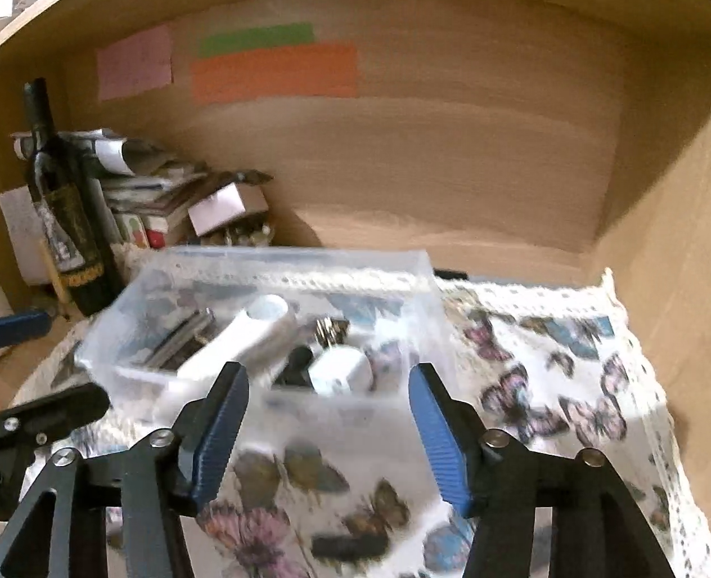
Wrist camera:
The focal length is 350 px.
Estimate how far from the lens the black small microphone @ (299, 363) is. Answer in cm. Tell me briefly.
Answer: Looks like 27.8 cm.
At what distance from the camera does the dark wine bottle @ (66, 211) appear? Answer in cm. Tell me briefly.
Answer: The camera is 26.1 cm from the dark wine bottle @ (66, 211).
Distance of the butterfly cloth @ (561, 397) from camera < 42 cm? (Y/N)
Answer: Y
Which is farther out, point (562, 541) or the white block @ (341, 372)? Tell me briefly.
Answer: The white block @ (341, 372) is the farther one.
